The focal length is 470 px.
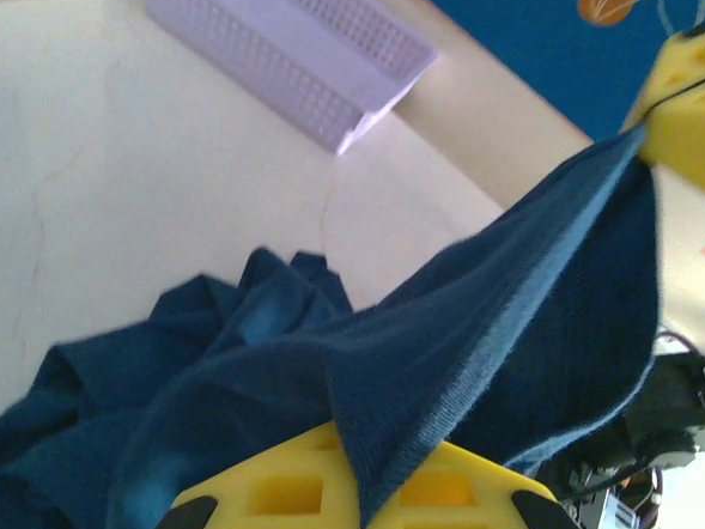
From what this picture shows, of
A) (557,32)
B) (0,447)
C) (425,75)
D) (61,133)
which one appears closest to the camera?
(0,447)

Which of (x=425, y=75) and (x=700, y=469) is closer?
(x=700, y=469)

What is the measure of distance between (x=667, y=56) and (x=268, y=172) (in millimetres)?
430

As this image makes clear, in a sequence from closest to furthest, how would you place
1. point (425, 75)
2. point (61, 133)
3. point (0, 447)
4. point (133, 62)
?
point (0, 447)
point (61, 133)
point (133, 62)
point (425, 75)

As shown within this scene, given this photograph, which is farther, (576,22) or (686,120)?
(576,22)

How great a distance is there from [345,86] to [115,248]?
1.359 feet

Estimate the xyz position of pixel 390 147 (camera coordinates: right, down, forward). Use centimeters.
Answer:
(5.3, -16.0, 64.9)

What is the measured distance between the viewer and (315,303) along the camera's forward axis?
400mm

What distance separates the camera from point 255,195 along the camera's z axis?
1.642 feet

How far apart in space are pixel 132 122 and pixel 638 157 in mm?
483

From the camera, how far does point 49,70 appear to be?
48.0 cm

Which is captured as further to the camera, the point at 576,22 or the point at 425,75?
the point at 425,75

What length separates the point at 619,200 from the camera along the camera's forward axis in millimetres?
144

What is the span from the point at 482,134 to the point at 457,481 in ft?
2.333

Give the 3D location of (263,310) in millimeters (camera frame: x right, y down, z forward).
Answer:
(-66, 35, 354)

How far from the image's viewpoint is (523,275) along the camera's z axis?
8.1 centimetres

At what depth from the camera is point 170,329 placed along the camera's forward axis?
0.348 m

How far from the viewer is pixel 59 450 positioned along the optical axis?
26.1 cm

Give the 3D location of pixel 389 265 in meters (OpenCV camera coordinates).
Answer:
(0.041, 0.001, 0.525)

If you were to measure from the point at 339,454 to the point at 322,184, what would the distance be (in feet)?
1.618

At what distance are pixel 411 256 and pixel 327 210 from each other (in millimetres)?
110

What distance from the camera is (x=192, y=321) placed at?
356mm

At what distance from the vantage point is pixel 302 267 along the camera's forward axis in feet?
1.507
